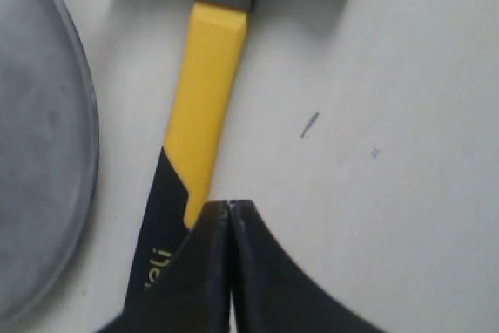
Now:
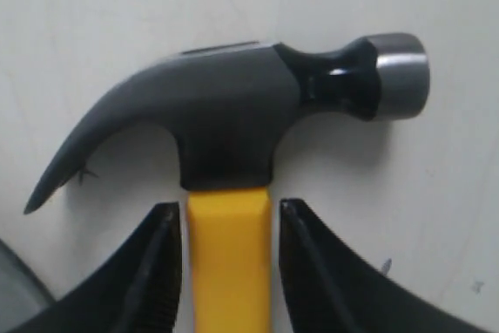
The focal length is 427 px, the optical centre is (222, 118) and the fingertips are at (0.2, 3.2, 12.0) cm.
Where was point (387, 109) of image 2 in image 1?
out of view
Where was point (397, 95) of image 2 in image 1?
out of view
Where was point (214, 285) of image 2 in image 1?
[193, 73]
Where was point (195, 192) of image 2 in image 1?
[200, 2]
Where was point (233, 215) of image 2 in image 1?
[219, 25]
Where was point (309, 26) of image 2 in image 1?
out of view
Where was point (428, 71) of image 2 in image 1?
out of view
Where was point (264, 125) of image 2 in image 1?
out of view
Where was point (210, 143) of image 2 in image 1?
out of view
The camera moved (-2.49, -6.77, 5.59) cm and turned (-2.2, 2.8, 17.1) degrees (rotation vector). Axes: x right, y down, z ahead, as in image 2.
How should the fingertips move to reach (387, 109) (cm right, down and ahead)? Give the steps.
Match in image 1: out of view, so can't triangulate
Depth by eye ~ 11.0 cm
Right of the camera = (x - centre x) * depth / focal length = (387 - 222) * 11.0 / 427 = 4.3 cm
Down from the camera = (y - centre y) * depth / focal length = (109 - 118) * 11.0 / 427 = -0.2 cm
Offset = (right, down, depth) - fingertips = (4.3, -0.2, 11.0) - (0.2, 3.2, 12.0) = (4.1, -3.4, -1.0) cm
Between the fingers? no
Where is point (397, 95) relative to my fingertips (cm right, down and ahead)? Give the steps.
Match in image 1: out of view, so can't triangulate
Depth by eye ~ 10.8 cm
Right of the camera = (x - centre x) * depth / focal length = (397 - 222) * 10.8 / 427 = 4.4 cm
Down from the camera = (y - centre y) * depth / focal length = (95 - 118) * 10.8 / 427 = -0.6 cm
Offset = (right, down, depth) - fingertips = (4.4, -0.6, 10.8) - (0.2, 3.2, 12.0) = (4.2, -3.8, -1.2) cm
Between the fingers? no
